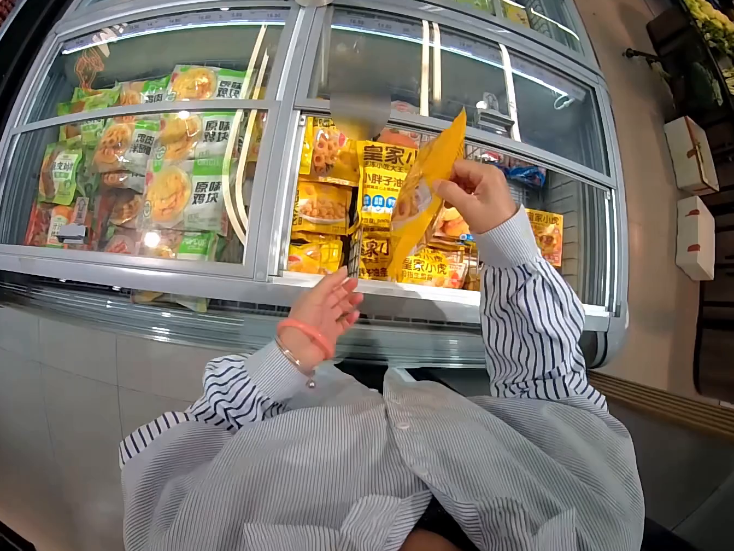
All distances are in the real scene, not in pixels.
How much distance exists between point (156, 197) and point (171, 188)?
0.046 meters

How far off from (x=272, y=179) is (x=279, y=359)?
315mm

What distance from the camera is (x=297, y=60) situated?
1.780ft

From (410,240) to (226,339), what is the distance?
1.752ft

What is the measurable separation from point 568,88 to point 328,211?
79.3 centimetres

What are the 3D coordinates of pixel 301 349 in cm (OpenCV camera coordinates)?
(-6.9, 7.9, 34.9)

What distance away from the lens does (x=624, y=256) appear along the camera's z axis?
0.649 m

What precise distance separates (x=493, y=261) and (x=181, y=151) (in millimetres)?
712

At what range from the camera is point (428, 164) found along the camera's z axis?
361 mm

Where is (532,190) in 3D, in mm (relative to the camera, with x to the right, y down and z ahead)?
(614, -317, 1113)

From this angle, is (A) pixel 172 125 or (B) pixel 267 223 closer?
(B) pixel 267 223

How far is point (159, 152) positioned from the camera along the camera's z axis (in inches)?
26.73

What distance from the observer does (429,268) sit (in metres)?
0.855

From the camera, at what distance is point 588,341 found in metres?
0.826

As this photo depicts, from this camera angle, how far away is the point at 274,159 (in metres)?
0.525

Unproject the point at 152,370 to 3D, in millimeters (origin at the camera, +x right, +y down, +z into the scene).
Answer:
(-975, 429, 1264)

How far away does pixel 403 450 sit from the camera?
0.786 feet

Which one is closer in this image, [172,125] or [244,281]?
[244,281]

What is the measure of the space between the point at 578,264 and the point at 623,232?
25.2 centimetres

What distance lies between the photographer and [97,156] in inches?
25.48
